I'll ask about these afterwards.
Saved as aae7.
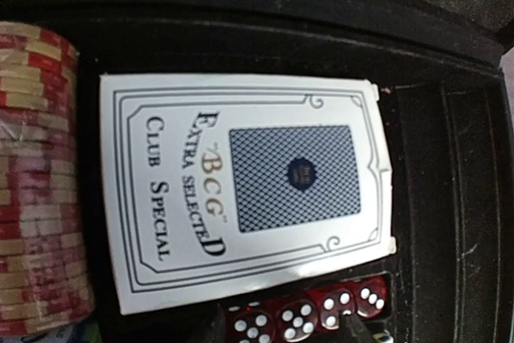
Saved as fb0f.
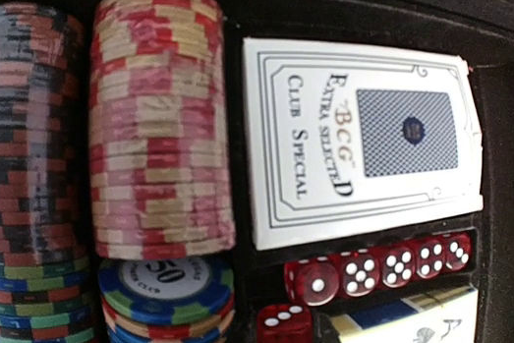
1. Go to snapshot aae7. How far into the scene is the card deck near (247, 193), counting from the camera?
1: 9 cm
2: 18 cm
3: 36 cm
1
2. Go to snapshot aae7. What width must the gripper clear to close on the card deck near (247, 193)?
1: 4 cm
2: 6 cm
2
